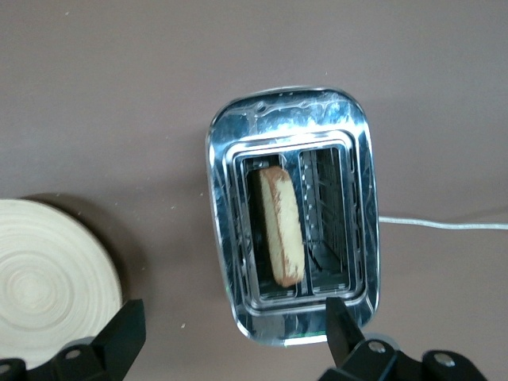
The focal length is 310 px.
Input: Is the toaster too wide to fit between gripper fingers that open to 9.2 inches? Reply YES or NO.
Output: NO.
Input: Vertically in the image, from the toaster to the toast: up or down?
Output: down
